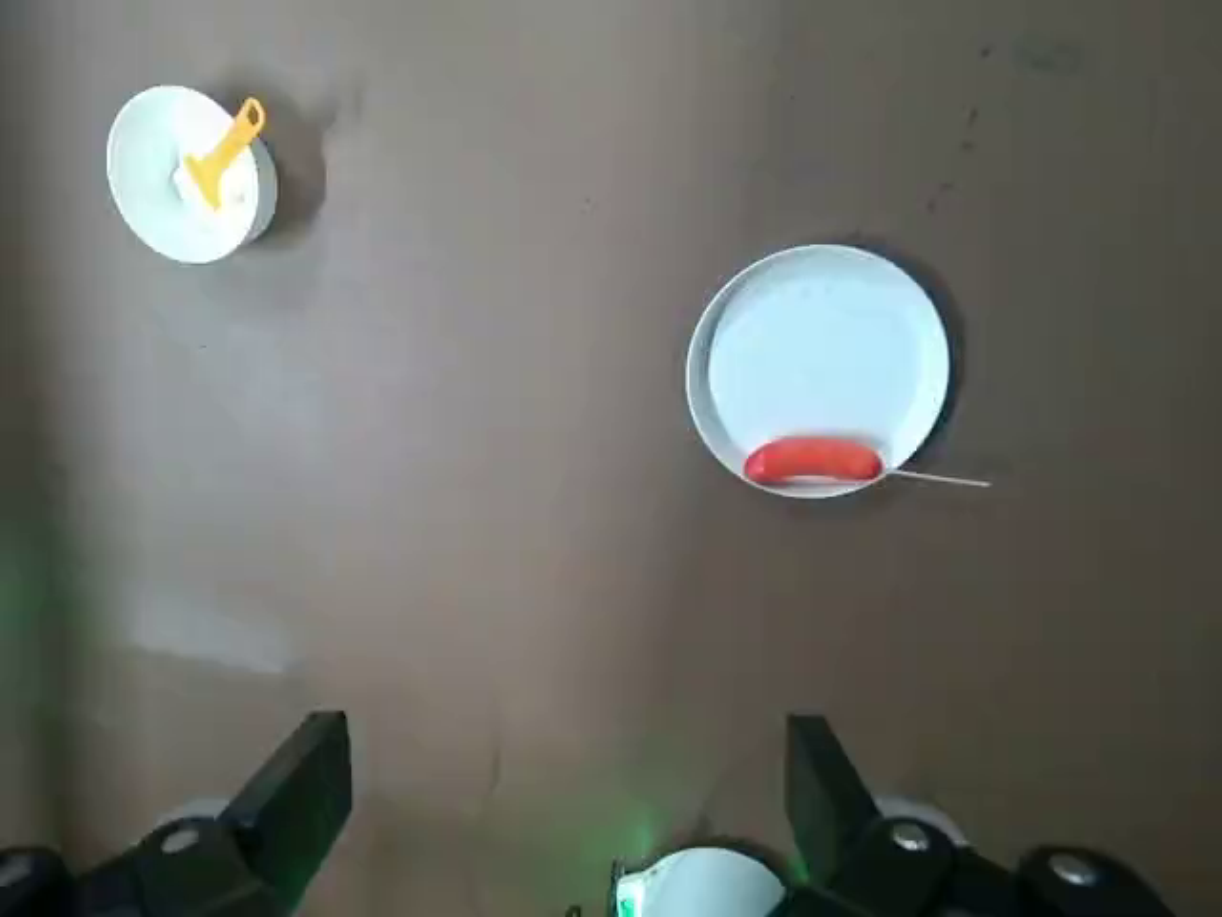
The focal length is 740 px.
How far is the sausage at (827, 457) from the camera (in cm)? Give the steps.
True size ≈ 9.5 cm
Edge pixels: (747, 461), (878, 456)
Apparent size = sqrt((878 - 747)^2 + (461 - 456)^2) = 131 px
Depth = focal length * true size / apparent size = 740 * 9.5 / 131 = 53.7 cm
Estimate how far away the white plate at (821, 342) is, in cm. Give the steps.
True size ≈ 18.3 cm
Edge pixels: (687, 368), (947, 349)
Apparent size = sqrt((947 - 687)^2 + (368 - 349)^2) = 261 px
Depth = focal length * true size / apparent size = 740 * 18.3 / 261 = 51.9 cm
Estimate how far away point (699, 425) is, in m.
0.554
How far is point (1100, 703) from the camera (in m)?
0.588
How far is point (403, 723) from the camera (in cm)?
69.3
